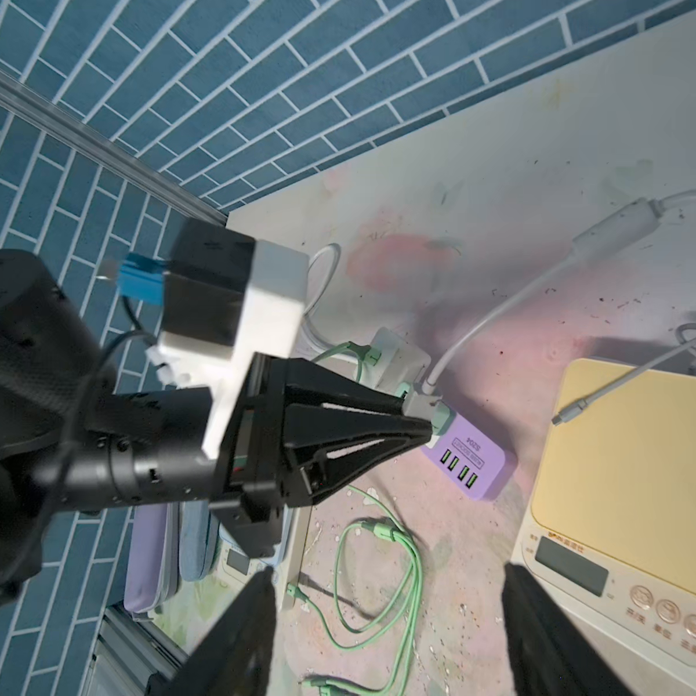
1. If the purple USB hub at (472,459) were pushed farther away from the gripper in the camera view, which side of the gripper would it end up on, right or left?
right
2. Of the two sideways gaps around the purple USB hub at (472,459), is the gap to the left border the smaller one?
no
